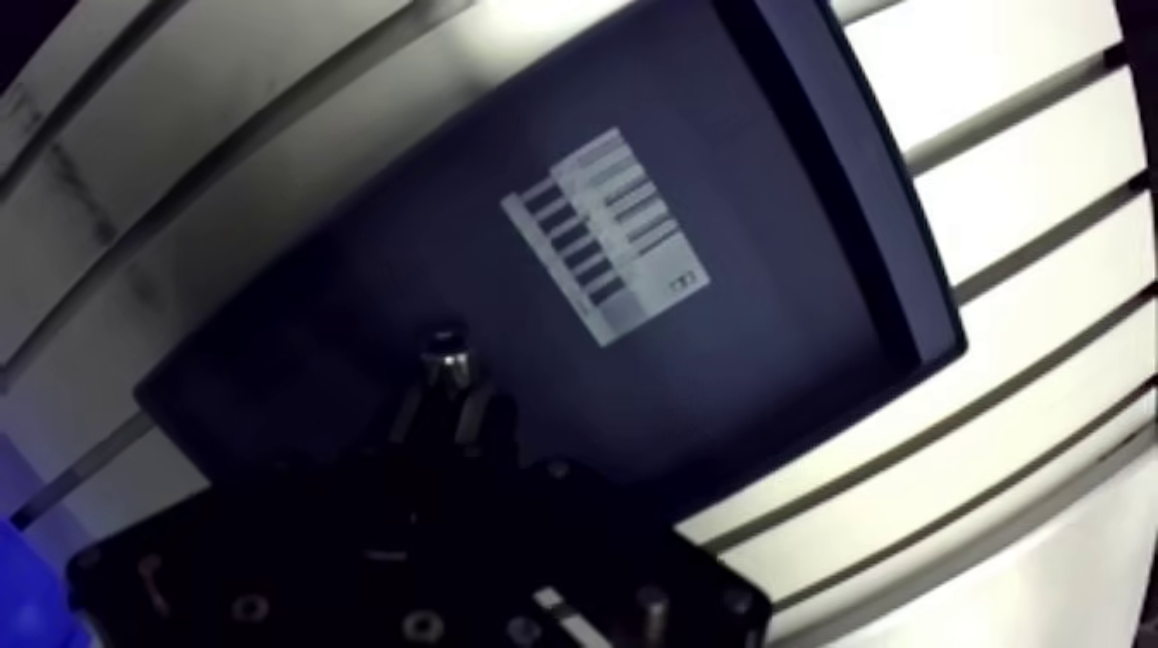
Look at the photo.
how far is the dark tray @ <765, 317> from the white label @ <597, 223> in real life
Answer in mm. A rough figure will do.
56
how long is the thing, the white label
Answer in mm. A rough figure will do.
50
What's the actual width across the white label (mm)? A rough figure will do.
36
